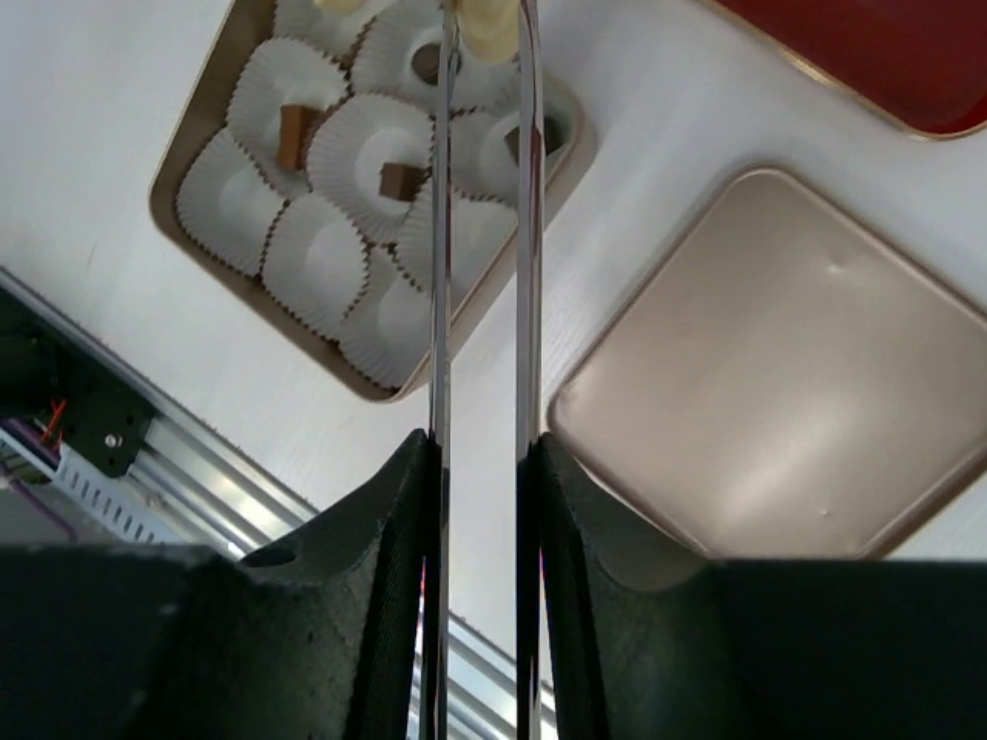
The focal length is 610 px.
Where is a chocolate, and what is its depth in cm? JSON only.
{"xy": [403, 181], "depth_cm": 32.0}
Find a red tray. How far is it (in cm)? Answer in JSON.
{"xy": [910, 57], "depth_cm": 27.0}
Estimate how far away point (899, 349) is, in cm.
29.6
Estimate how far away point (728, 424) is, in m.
0.33
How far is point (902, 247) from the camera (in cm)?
28.7
